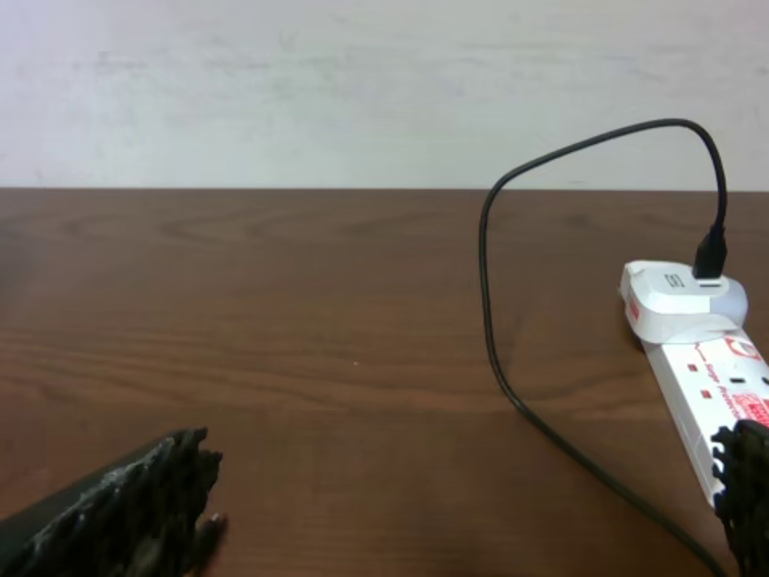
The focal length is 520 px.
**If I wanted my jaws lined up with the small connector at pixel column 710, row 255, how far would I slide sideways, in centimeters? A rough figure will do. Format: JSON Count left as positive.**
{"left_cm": -16}

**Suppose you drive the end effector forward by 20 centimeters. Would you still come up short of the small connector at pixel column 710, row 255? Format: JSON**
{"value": true}

